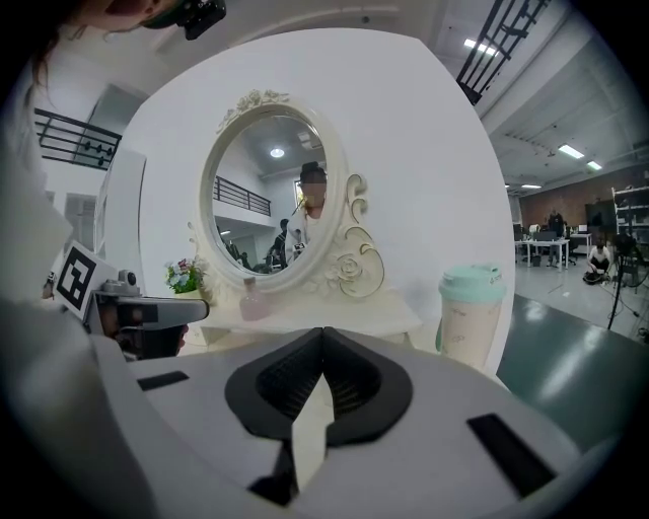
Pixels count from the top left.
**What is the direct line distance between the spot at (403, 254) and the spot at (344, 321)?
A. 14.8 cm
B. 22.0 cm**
B.

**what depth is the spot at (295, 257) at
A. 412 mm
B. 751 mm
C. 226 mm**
A.

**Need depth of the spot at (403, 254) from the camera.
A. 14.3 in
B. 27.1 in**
A.

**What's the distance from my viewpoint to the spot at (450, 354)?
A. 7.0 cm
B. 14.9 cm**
B.

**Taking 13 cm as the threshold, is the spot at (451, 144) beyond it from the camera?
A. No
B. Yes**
B.

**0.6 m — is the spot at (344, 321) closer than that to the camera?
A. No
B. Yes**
B.

